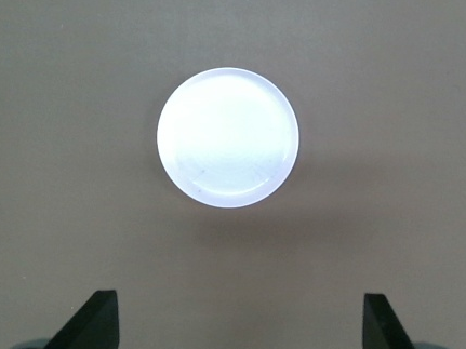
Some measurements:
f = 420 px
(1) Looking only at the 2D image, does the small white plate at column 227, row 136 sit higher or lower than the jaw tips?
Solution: higher
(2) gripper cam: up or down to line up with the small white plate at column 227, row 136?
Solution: up
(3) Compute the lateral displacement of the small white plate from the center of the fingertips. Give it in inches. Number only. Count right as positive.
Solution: -1.8
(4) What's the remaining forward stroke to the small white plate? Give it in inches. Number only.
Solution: 16.0
